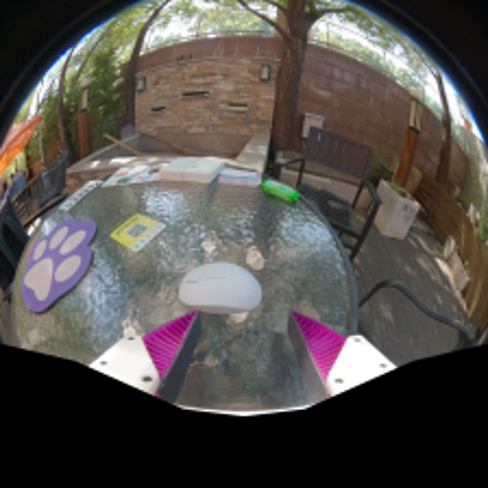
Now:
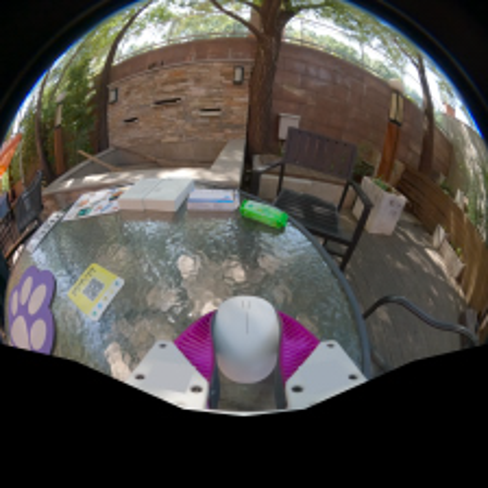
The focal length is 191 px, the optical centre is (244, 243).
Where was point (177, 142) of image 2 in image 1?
[203, 133]
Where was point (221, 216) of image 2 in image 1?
[245, 190]
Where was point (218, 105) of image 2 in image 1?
[245, 101]
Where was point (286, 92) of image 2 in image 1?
[311, 93]
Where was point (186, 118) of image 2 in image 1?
[213, 111]
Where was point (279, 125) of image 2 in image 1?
[304, 124]
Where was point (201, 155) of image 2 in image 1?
[226, 148]
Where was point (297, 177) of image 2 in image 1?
[317, 175]
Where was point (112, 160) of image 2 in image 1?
[138, 145]
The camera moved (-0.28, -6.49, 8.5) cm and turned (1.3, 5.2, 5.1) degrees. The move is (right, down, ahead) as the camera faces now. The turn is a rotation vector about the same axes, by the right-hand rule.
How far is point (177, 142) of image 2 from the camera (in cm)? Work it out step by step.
In image 1: (203, 133)
Lens distortion: too large to triangulate
Depth by eye ≈ 267.8 cm
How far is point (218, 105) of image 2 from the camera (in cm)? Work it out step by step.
In image 1: (245, 101)
Lens distortion: too large to triangulate
Depth by eye ≈ 229.9 cm
